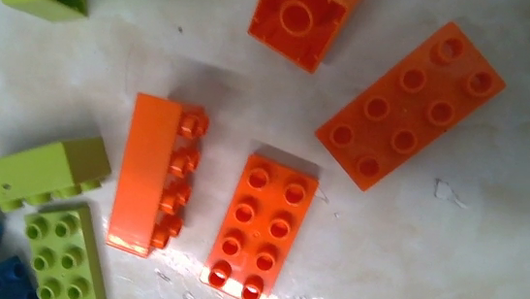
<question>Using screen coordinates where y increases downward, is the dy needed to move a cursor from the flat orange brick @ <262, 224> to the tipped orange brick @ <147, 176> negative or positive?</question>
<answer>Negative.</answer>
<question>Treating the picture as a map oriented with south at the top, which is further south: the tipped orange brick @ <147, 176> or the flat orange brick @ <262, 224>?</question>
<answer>The tipped orange brick.</answer>
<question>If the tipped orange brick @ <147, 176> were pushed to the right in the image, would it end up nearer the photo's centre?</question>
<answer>Yes.</answer>
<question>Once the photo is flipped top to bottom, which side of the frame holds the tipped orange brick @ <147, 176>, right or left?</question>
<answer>Left.</answer>
